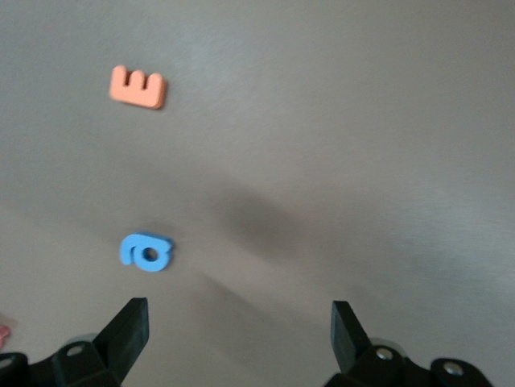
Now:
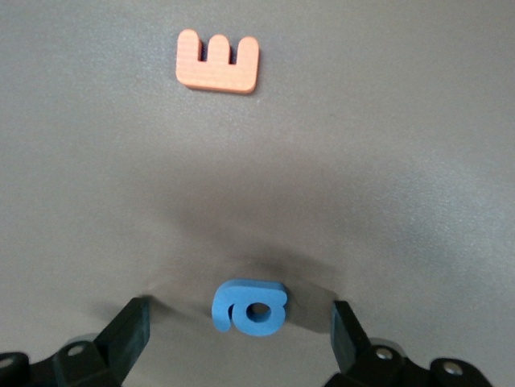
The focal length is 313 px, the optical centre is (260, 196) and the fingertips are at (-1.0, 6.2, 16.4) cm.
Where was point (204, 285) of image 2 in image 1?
[118, 230]
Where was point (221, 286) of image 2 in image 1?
[129, 235]
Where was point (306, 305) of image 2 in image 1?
[187, 255]
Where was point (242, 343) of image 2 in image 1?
[137, 274]
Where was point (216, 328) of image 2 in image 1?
[120, 261]
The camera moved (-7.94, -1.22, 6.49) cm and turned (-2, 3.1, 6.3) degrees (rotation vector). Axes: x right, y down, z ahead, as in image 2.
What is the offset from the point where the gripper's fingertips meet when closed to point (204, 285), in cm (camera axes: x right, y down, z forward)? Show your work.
In image 1: (118, 230)
Lens distortion: small
With the camera's turn undone = (118, 230) rotated by (2, -3.1, -6.3) degrees = (102, 236)
Disparity in x = 102 - 204 = -102 px
Pixels from centre = 102 - 260 = -158 px
Depth = (focal length * move right - pixels from centre * move ahead) / disparity = (313 * (-7.94) - (-158) * 6.49) / (-102) = (-2485.22 - (-1025.42)) / (-102) = -1459.8 / (-102) = 14.3 cm
Right of the camera = (x - centre x) * depth / focal length = (204 - 260) * 14.3 / 313 = -2.6 cm
Down from the camera = (y - centre y) * depth / focal length = (285 - 196) * 14.3 / 313 = 4.1 cm
From the fingertips = (right, down, depth) - fingertips = (-2.6, 4.1, 14.3) - (-1.0, 6.2, 16.4) = (-1.6, -2.1, -2.1) cm
Between the fingers? no
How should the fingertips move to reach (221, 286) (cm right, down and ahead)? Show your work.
In image 1: (129, 235)
Lens distortion: small
With the camera's turn undone = (129, 235) rotated by (2, -3.1, -6.3) degrees = (114, 240)
Disparity in x = 114 - 221 = -107 px
Pixels from centre = 114 - 260 = -146 px
Depth = (focal length * move right - pixels from centre * move ahead) / disparity = (313 * (-7.94) - (-146) * 6.49) / (-107) = (-2485.22 - (-947.54)) / (-107) = -1537.68 / (-107) = 14.4 cm
Right of the camera = (x - centre x) * depth / focal length = (221 - 260) * 14.4 / 313 = -1.8 cm
Down from the camera = (y - centre y) * depth / focal length = (286 - 196) * 14.4 / 313 = 4.1 cm
From the fingertips = (right, down, depth) - fingertips = (-1.8, 4.1, 14.4) - (-1.0, 6.2, 16.4) = (-0.8, -2.1, -2.0) cm
Between the fingers? no
